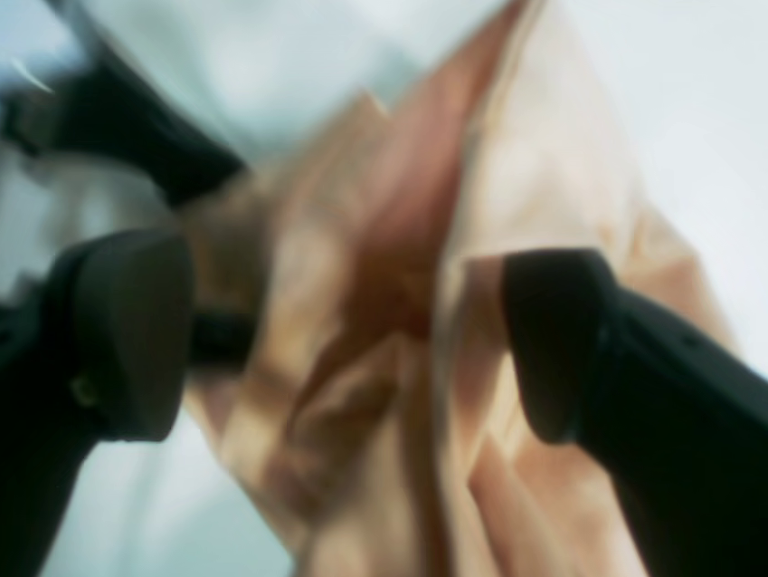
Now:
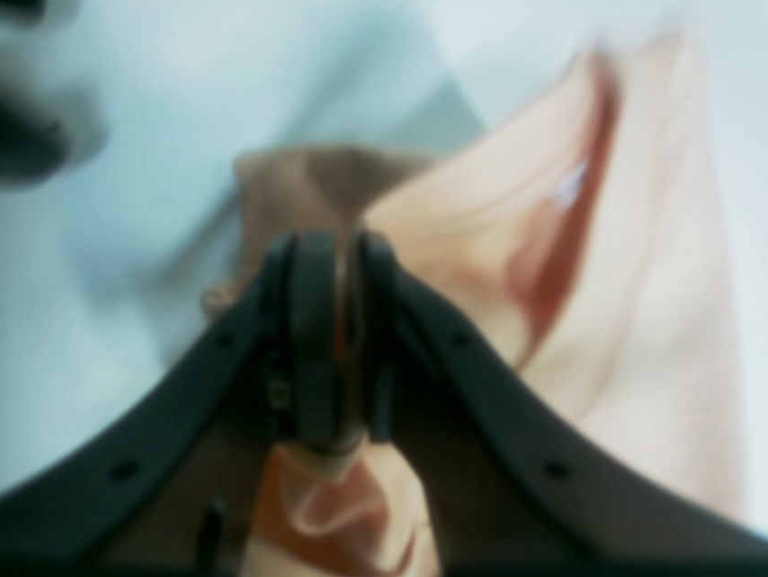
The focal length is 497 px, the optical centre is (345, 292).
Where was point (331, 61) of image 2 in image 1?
out of view
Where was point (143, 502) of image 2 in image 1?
on the gripper
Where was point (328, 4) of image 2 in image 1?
out of view
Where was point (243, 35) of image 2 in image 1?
out of view
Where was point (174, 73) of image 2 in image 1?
out of view
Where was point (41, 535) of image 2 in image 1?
on the gripper
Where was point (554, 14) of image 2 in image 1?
out of view
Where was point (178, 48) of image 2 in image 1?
out of view
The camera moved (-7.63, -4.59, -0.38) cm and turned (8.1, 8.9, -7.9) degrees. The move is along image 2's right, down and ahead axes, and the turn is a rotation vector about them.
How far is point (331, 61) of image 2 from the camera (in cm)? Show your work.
In image 1: out of view, so can't triangulate
Depth ~ 26.3 cm
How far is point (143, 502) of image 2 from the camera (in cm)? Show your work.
In image 1: it moves with the camera, so can't triangulate
Depth ~ 5.3 cm
